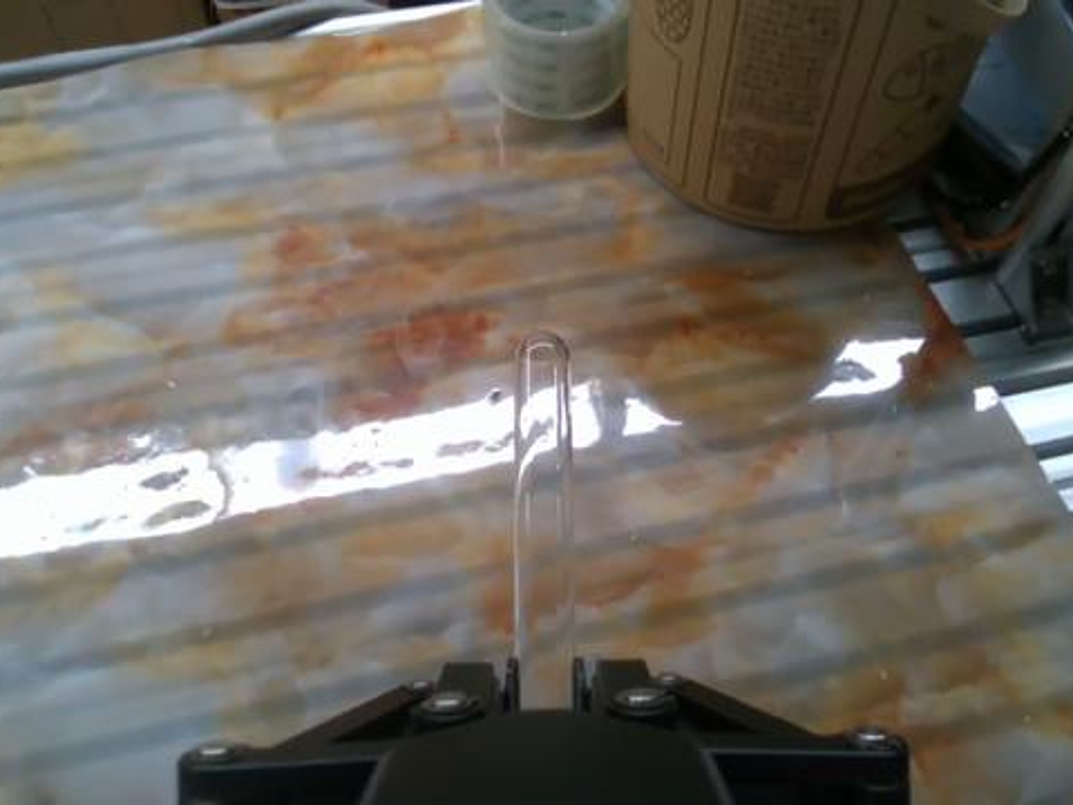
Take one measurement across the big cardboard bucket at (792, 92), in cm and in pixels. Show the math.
True size: about 18.2 cm
Opposite edges: (629, 115), (953, 115)
Size in the image = 953 - 629 = 324 px
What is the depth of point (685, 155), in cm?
58.0
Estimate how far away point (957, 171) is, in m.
0.62
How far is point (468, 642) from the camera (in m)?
0.46
